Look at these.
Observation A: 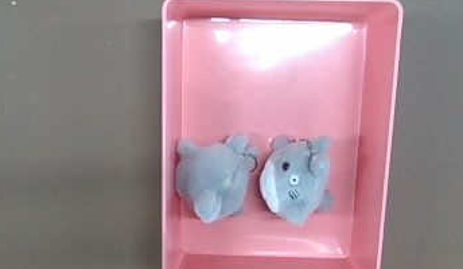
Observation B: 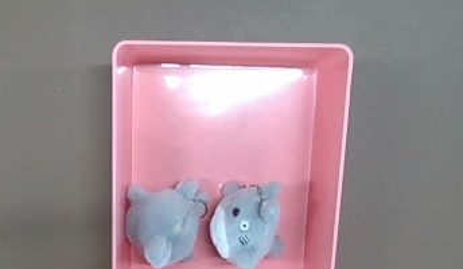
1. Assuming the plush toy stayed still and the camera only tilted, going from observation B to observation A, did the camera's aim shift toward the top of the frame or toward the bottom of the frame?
toward the bottom of the frame
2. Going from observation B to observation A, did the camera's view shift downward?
yes
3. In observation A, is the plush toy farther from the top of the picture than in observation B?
no
